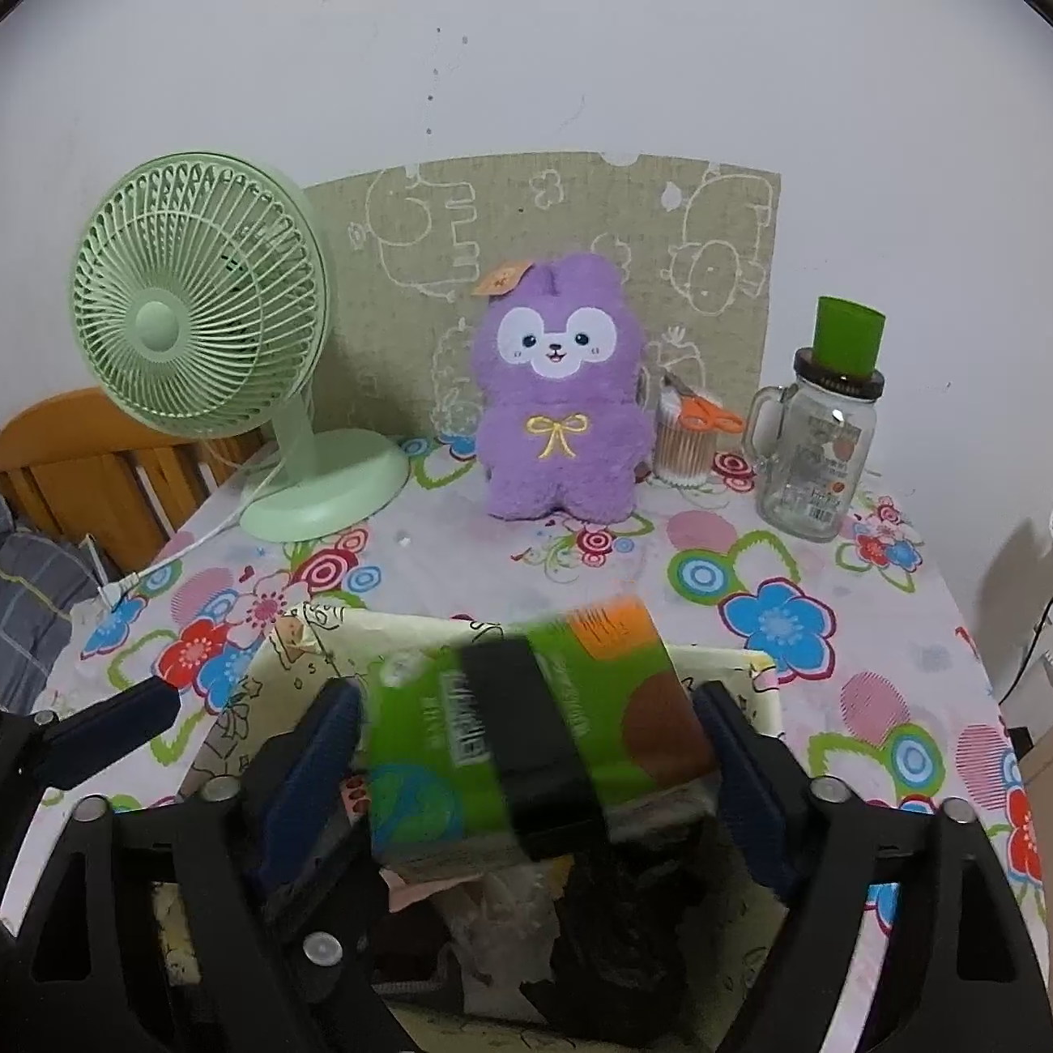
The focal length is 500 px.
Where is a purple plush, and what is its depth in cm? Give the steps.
Position in the image: (565, 432)
Edges: (484, 393), (635, 386)
Span in pixels = sqrt((635 - 484)^2 + (393 - 386)^2) = 151 px
Actual span: about 11.7 cm
Depth = focal length * actual span / span in pixels = 500 * 11.7 / 151 = 38.7 cm
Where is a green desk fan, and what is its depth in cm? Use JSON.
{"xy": [201, 268], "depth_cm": 21.2}
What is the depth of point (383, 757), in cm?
9.7
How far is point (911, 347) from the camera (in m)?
0.352
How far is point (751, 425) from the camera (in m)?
0.368
